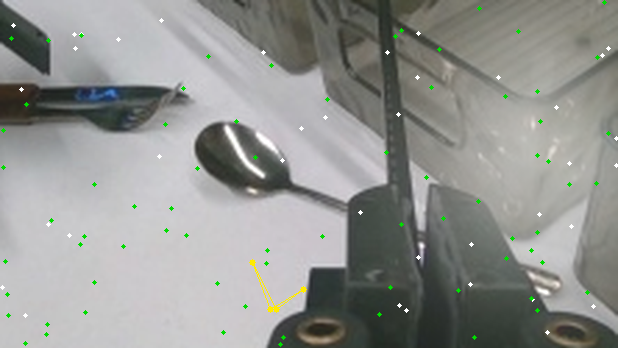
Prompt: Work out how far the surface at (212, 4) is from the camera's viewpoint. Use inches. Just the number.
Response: 16.5

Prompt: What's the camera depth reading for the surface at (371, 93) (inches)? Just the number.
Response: 11.4

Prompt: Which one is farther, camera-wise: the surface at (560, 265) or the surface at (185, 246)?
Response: surface at (185, 246)

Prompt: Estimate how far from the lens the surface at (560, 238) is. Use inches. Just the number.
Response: 9.6

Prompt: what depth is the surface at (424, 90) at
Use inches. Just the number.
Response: 9.7

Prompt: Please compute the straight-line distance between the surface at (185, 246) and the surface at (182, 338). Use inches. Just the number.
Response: 1.9

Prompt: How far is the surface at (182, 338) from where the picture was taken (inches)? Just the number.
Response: 9.9

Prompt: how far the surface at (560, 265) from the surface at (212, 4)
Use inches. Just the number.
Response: 11.4

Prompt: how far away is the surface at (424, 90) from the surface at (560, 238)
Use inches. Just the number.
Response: 3.3

